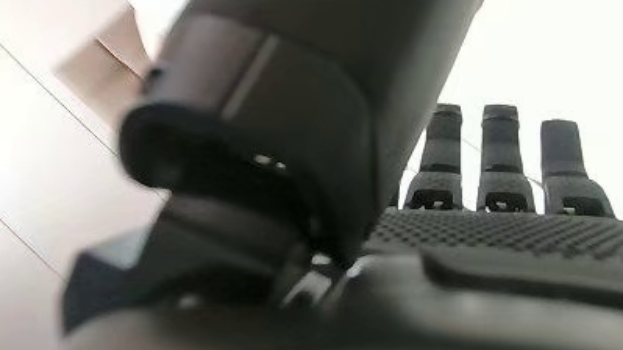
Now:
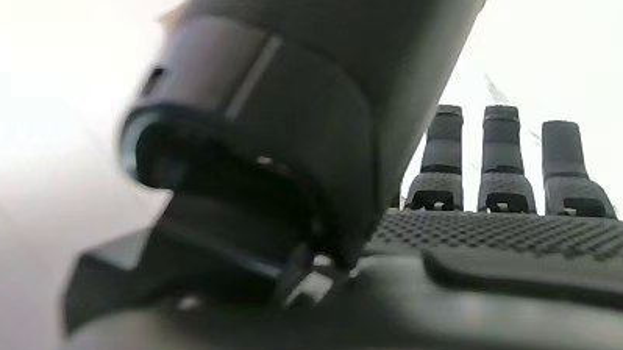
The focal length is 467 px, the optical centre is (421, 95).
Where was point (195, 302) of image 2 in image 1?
on the gripper
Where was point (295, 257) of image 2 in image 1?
on the gripper
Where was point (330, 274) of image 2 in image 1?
on the gripper
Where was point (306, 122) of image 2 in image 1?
on the gripper
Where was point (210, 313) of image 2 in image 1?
on the gripper
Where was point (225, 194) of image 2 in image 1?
on the gripper
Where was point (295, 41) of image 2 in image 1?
on the gripper
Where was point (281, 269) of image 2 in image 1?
on the gripper
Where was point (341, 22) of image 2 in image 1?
on the gripper
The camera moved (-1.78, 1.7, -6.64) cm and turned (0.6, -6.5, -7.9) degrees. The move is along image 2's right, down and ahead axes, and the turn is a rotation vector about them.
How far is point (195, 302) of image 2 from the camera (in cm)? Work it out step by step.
In image 1: it moves with the camera, so can't triangulate
Depth ≈ 5.3 cm
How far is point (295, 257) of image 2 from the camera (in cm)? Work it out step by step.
In image 1: it moves with the camera, so can't triangulate
Depth ≈ 5.4 cm
